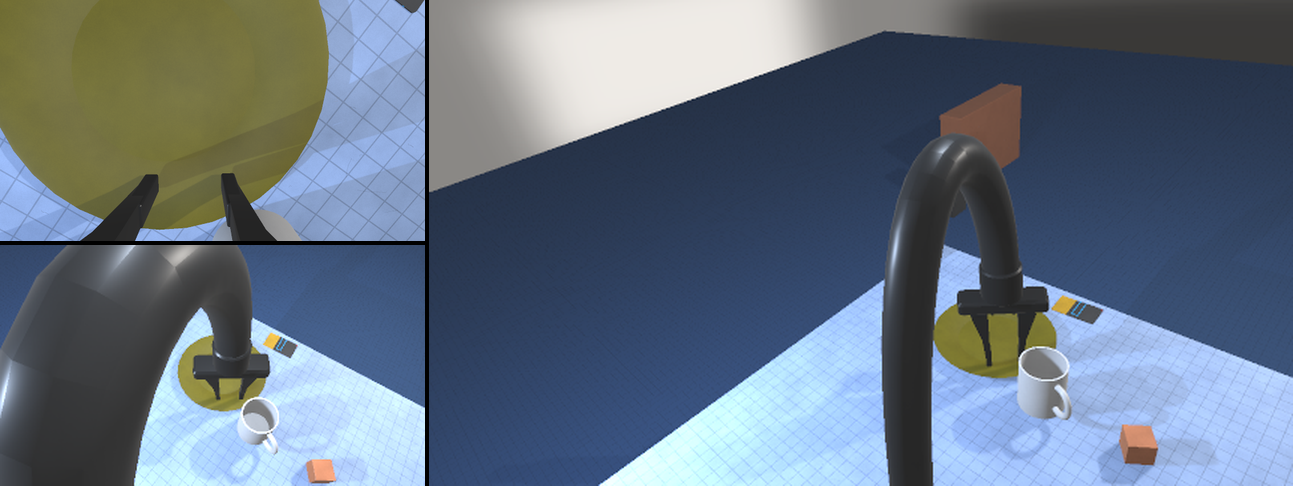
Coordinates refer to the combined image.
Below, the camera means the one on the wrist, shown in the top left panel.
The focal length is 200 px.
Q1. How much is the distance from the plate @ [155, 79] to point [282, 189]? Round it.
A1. approximately 5 inches

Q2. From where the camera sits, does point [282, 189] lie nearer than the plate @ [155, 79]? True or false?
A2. false

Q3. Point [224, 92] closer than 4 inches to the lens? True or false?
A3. false

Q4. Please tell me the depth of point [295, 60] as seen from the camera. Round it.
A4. approximately 6 inches

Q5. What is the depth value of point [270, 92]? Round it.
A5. approximately 6 inches

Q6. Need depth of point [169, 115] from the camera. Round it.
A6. approximately 6 inches

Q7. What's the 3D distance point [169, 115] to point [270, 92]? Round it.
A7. approximately 3 inches

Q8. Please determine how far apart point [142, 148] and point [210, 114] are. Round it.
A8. approximately 2 inches

